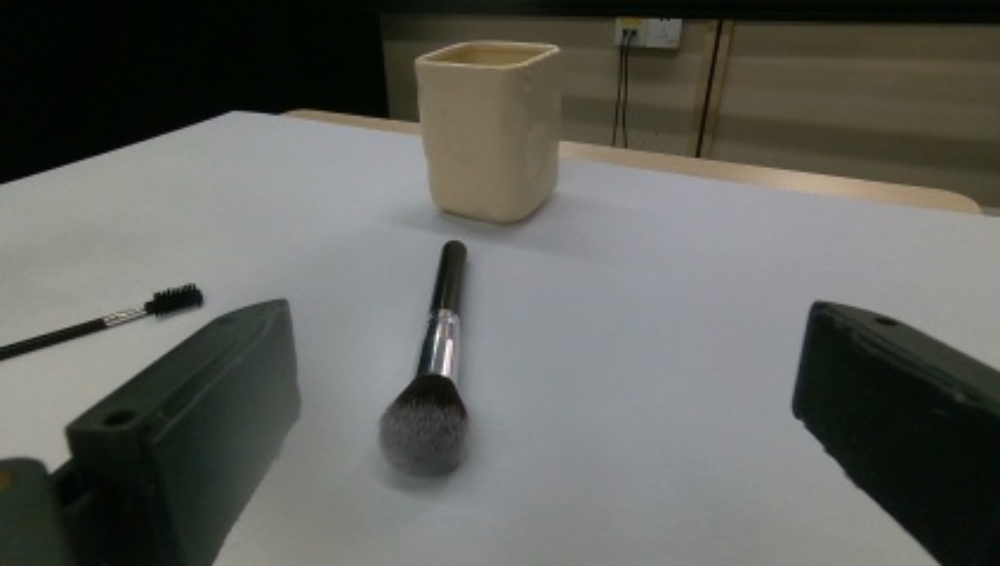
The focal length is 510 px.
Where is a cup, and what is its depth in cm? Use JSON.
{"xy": [487, 81], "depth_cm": 30.8}
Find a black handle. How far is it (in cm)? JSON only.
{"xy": [454, 253], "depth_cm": 30.7}
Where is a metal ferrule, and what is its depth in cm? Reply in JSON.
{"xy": [439, 350], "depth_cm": 23.5}
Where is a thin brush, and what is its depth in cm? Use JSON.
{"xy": [182, 298], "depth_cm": 29.8}
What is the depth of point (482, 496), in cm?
18.8
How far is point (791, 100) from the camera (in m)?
1.309
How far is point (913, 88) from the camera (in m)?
1.180
